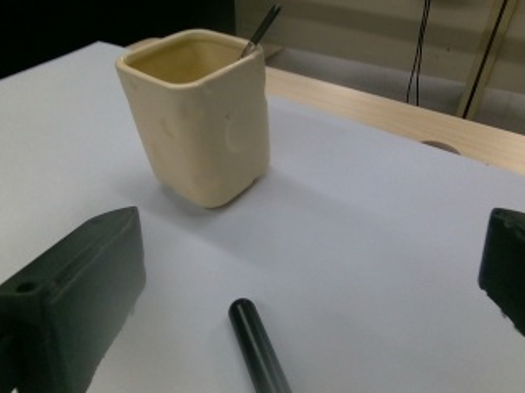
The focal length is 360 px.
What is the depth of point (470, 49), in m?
1.240
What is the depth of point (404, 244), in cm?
25.2
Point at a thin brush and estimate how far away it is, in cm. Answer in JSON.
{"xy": [260, 30], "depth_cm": 23.4}
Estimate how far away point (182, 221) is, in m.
0.278
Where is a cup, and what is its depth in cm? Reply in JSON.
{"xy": [199, 115], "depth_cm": 22.2}
